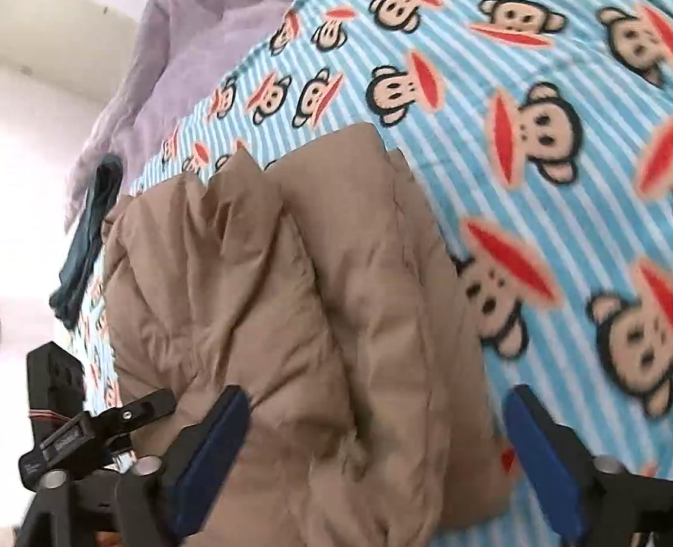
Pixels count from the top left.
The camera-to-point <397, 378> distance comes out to 15.8 centimetres.
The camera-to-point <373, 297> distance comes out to 16.9 centimetres.
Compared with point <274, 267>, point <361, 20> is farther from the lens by 13.3 centimetres.
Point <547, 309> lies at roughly 18.3 centimetres from the camera.
